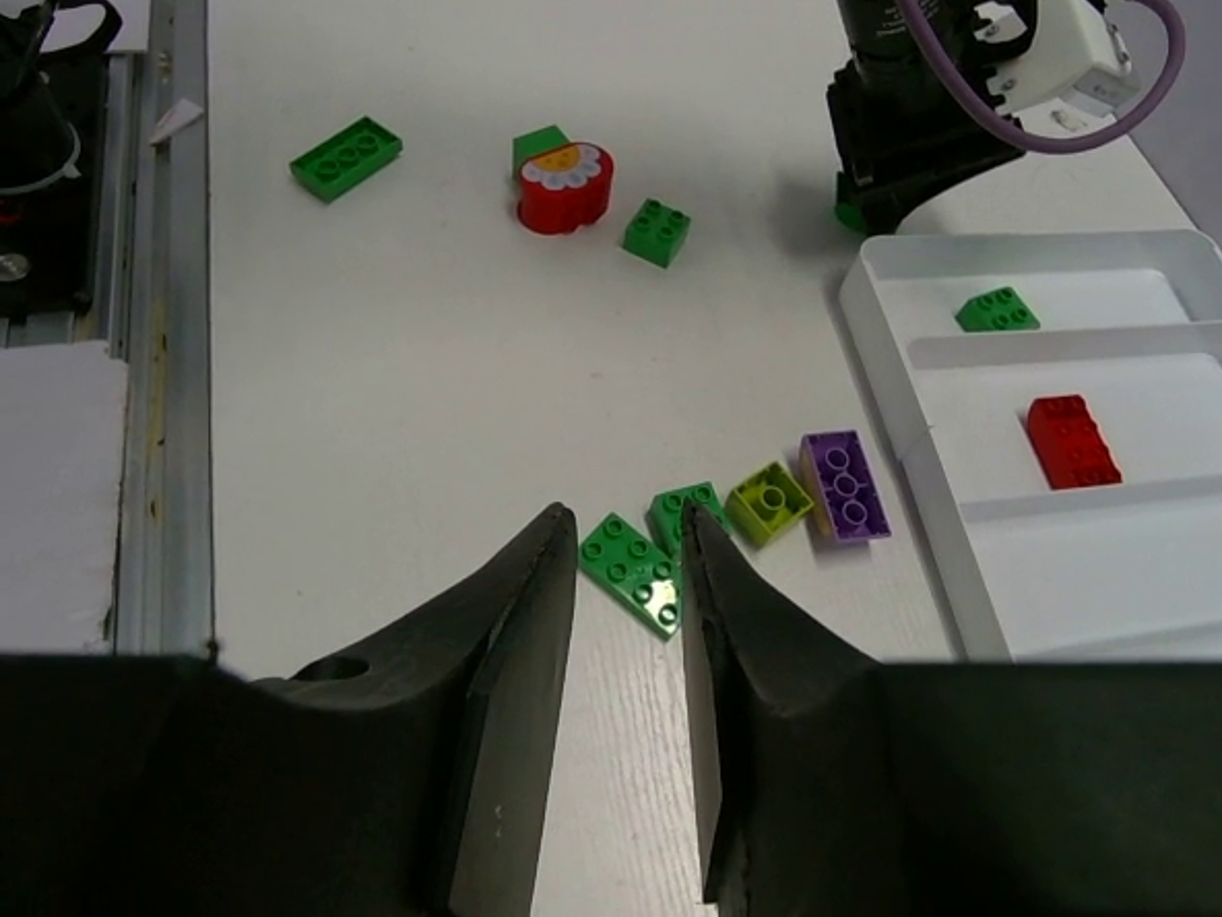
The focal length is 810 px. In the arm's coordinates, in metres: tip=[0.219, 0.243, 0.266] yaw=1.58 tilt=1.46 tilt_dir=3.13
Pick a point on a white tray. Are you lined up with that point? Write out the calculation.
White tray: at (1190, 560)
Going straight down, the gripper lands at: (540, 767)
Offset right in the picture: about 0.364 m
Offset up in the picture: about 0.123 m
Picture right, in the arm's axes = (cos(yaw), sin(yaw)) = (cos(1.58), sin(1.58)) = (-0.009, 1.000)
Picture up, in the arm's axes = (-sin(yaw), cos(yaw)) = (-1.000, -0.009)
Move = offset right * picture right + offset up * picture up = 0.364 * (-0.009, 1.000) + 0.123 * (-1.000, -0.009) = (-0.126, 0.363) m
Goal = tip + move = (0.219, 0.243) + (-0.126, 0.363) = (0.093, 0.606) m
Length of the move = sqrt((-0.126)^2 + 0.363^2) = 0.384 m
Lined up (within 0.02 m)? 0.384 >= 0.02, so no
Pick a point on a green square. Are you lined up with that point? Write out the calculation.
Green square: at (768, 502)
Going straight down, the gripper lands at: (540, 767)
Offset right in the picture: about 0.110 m
Offset up in the picture: about 0.136 m
Picture right, in the arm's axes = (cos(yaw), sin(yaw)) = (cos(1.58), sin(1.58)) = (-0.009, 1.000)
Picture up, in the arm's axes = (-sin(yaw), cos(yaw)) = (-1.000, -0.009)
Move = offset right * picture right + offset up * picture up = 0.110 * (-0.009, 1.000) + 0.136 * (-1.000, -0.009) = (-0.137, 0.109) m
Goal = tip + move = (0.219, 0.243) + (-0.137, 0.109) = (0.082, 0.352) m
Length of the move = sqrt((-0.137)^2 + 0.109^2) = 0.175 m
Lined up (within 0.02 m)? 0.175 >= 0.02, so no
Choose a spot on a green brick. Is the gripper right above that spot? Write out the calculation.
Green brick: at (333, 168)
Going straight down, the gripper lands at: (540, 767)
Offset right in the picture: about -0.158 m
Offset up in the picture: about 0.340 m
Picture right, in the arm's axes = (cos(yaw), sin(yaw)) = (cos(1.58), sin(1.58)) = (-0.009, 1.000)
Picture up, in the arm's axes = (-sin(yaw), cos(yaw)) = (-1.000, -0.009)
Move = offset right * picture right + offset up * picture up = -0.158 * (-0.009, 1.000) + 0.340 * (-1.000, -0.009) = (-0.339, -0.161) m
Goal = tip + move = (0.219, 0.243) + (-0.339, -0.161) = (-0.120, 0.082) m
Length of the move = sqrt((-0.339)^2 + (-0.161)^2) = 0.375 m
Lined up (within 0.02 m)? 0.375 >= 0.02, so no
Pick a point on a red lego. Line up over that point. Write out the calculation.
Red lego: at (1070, 447)
Going straight down, the gripper lands at: (540, 767)
Offset right in the picture: about 0.290 m
Offset up in the picture: about 0.179 m
Picture right, in the arm's axes = (cos(yaw), sin(yaw)) = (cos(1.58), sin(1.58)) = (-0.009, 1.000)
Picture up, in the arm's axes = (-sin(yaw), cos(yaw)) = (-1.000, -0.009)
Move = offset right * picture right + offset up * picture up = 0.290 * (-0.009, 1.000) + 0.179 * (-1.000, -0.009) = (-0.182, 0.288) m
Goal = tip + move = (0.219, 0.243) + (-0.182, 0.288) = (0.037, 0.531) m
Length of the move = sqrt((-0.182)^2 + 0.288^2) = 0.341 m
Already lined up (within 0.02 m)? 0.341 >= 0.02, so no
